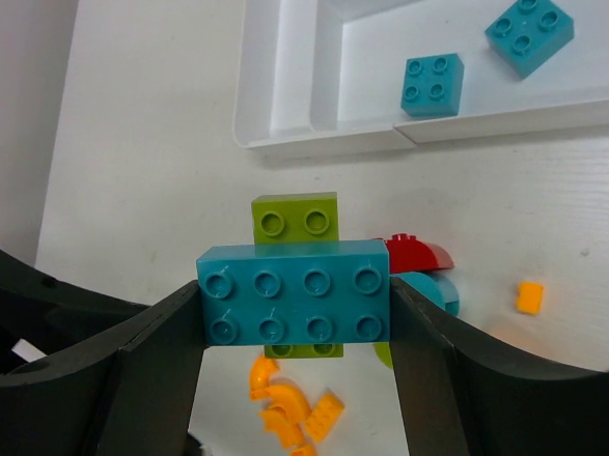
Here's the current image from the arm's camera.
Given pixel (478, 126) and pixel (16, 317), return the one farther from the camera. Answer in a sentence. I'd go with pixel (478, 126).
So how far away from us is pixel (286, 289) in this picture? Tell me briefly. Estimated at 13.5 centimetres.
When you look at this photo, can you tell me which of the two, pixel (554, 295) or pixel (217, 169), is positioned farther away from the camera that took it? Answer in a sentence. Pixel (217, 169) sits farther back.
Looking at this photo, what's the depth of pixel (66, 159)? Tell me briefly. 57.3 centimetres, roughly.
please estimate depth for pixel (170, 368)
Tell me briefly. Looks like 10.8 centimetres.
